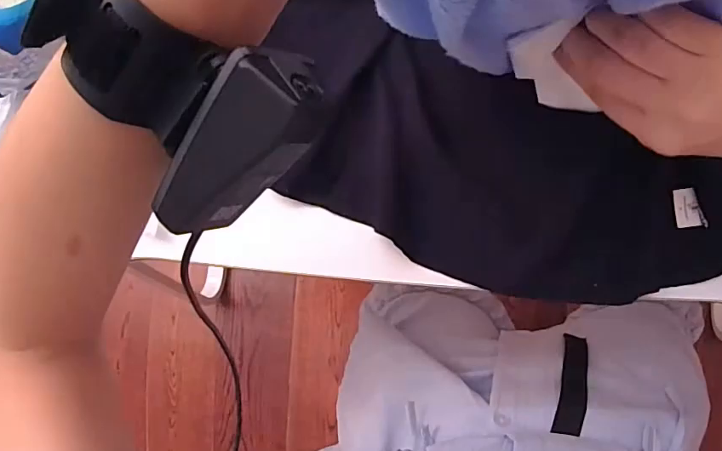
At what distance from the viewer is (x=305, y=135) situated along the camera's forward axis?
148 millimetres

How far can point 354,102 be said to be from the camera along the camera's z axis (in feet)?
1.127

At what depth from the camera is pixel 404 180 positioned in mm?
320

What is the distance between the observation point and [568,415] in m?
0.371

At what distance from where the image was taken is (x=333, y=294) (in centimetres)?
110.9

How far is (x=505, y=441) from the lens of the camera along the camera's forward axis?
0.343 m
